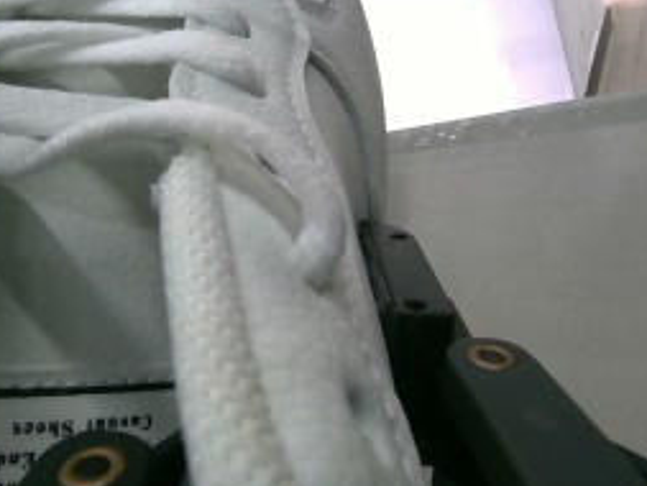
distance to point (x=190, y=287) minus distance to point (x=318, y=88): -0.042 meters
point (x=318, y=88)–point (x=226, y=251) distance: 0.051 meters
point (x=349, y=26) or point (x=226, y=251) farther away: point (x=349, y=26)
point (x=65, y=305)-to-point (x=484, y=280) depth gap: 0.161 meters
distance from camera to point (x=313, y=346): 0.061 meters
